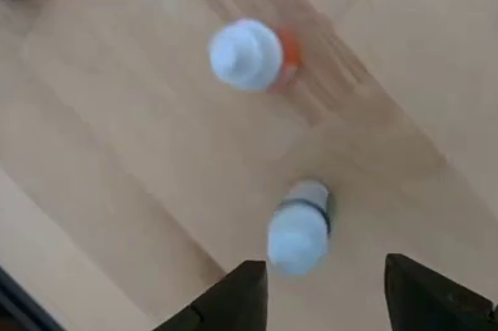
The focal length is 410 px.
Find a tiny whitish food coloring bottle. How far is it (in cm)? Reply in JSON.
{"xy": [254, 52], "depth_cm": 9.5}
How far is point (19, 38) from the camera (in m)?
0.15
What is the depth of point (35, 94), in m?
0.16
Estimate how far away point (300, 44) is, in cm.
13.3
